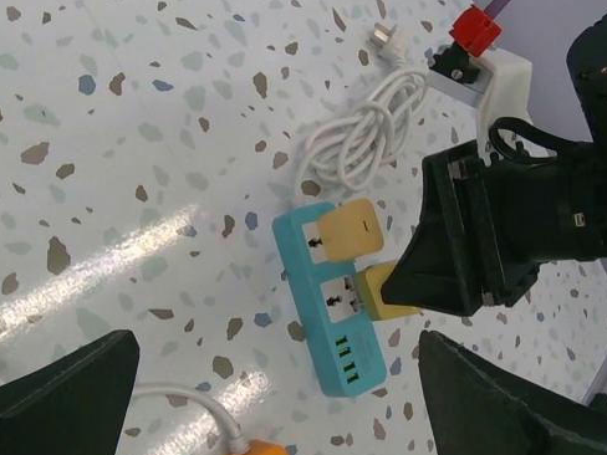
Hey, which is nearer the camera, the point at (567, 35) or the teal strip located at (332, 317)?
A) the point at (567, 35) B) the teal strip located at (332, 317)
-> B
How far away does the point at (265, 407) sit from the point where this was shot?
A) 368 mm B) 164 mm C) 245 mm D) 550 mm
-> A
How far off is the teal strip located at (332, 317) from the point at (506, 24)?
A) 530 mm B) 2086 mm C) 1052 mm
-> A
